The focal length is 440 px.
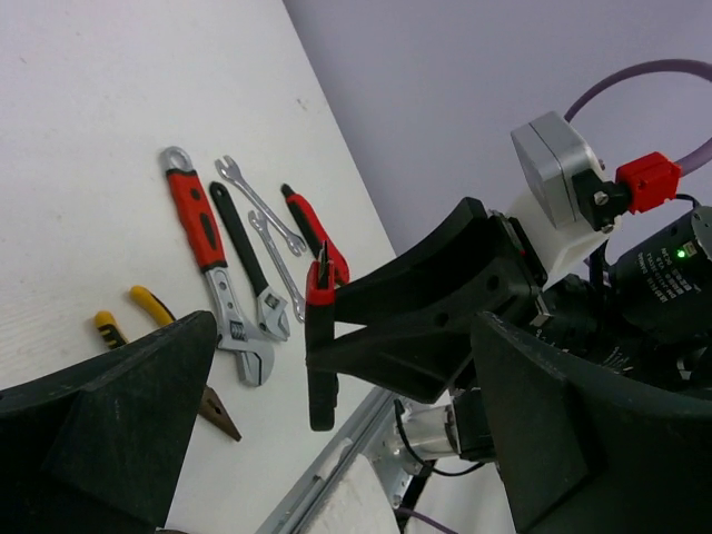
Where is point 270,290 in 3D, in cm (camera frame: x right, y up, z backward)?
(-9.8, -2.0, -48.5)

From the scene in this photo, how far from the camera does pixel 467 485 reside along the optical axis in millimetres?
734

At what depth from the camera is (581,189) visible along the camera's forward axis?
17.8 cm

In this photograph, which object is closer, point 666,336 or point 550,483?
point 550,483

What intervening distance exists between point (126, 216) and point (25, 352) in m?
0.139

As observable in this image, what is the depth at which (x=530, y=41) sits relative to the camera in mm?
682

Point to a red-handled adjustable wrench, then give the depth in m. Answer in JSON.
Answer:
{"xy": [206, 239], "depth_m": 0.422}

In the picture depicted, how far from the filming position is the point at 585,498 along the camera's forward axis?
7.5 centimetres

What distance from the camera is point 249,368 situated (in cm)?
41.8

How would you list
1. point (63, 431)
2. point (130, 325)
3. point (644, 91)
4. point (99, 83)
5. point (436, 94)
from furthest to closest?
1. point (436, 94)
2. point (644, 91)
3. point (99, 83)
4. point (130, 325)
5. point (63, 431)

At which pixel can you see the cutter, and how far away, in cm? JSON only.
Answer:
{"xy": [322, 401], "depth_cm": 25.5}

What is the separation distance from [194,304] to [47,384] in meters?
0.331

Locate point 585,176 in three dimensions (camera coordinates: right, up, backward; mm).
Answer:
(93, 39, -176)

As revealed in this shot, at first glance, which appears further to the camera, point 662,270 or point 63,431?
point 662,270

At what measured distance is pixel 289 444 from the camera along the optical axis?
0.442 m

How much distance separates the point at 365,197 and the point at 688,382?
0.596 metres

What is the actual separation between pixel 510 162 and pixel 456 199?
10.9cm

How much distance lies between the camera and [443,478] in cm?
67.2

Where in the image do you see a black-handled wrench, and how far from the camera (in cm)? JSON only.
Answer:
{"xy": [247, 267], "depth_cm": 47.1}

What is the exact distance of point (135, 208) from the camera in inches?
15.11
